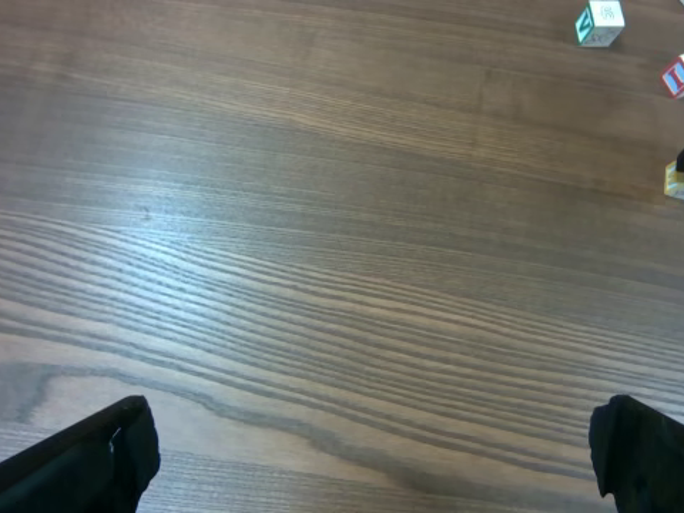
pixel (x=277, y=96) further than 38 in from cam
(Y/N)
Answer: N.
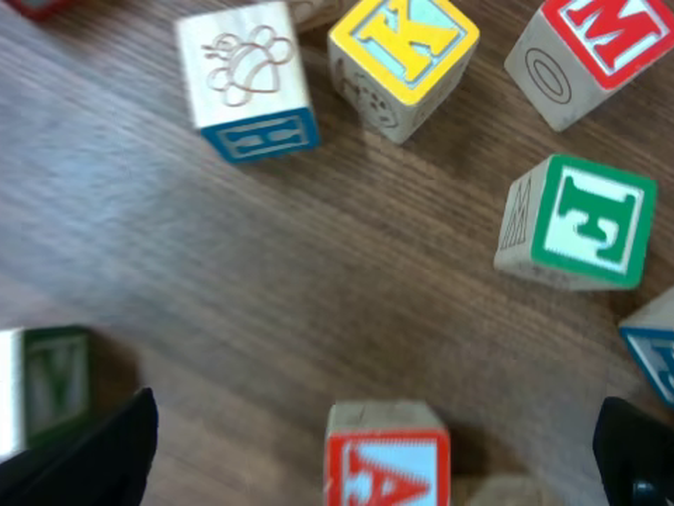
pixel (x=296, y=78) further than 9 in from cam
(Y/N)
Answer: N.
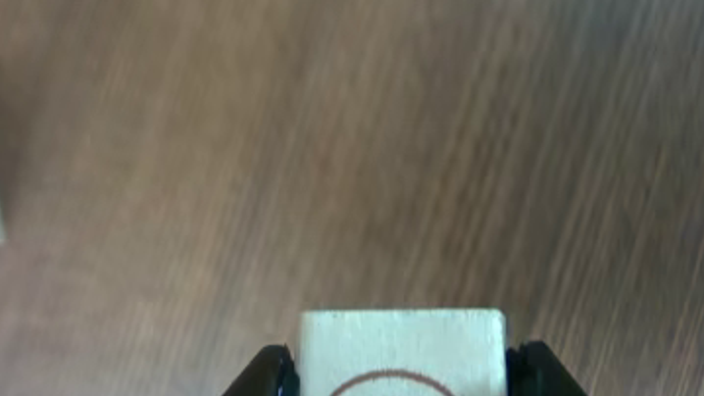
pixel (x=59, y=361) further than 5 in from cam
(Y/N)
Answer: Y.
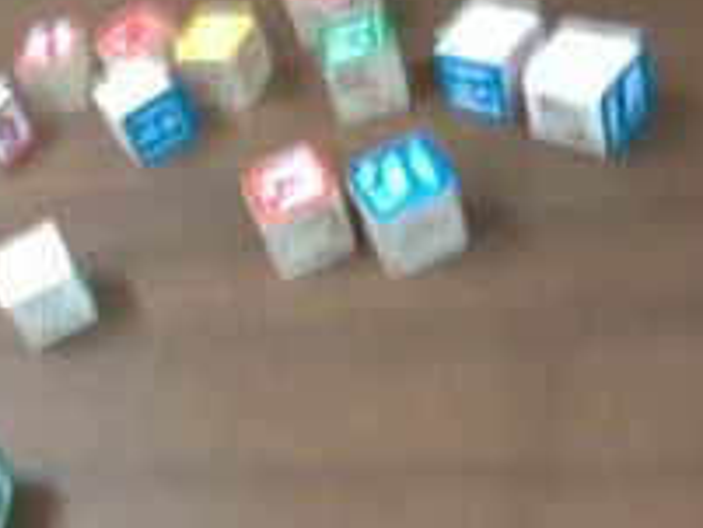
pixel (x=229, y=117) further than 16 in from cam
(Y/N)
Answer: Y.
